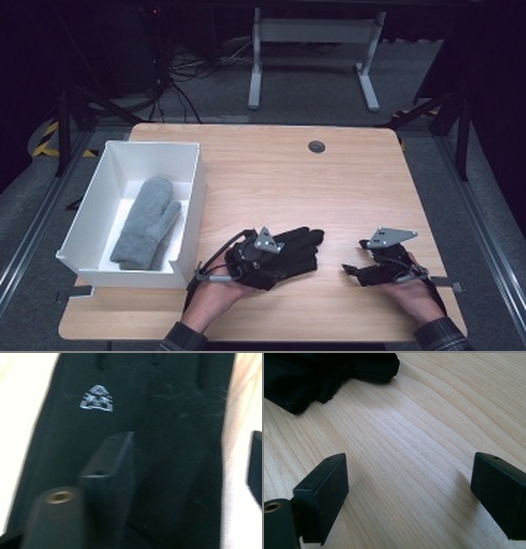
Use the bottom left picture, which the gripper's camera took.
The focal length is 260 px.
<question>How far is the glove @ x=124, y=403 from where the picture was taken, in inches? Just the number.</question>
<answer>6.3</answer>
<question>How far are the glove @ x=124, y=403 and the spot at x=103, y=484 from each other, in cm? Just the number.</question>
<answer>9.0</answer>
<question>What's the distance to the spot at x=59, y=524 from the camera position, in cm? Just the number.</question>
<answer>6.6</answer>
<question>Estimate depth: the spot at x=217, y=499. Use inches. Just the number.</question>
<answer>5.2</answer>
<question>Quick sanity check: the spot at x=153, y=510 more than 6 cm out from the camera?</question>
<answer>yes</answer>
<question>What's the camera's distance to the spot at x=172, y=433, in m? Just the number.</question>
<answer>0.148</answer>
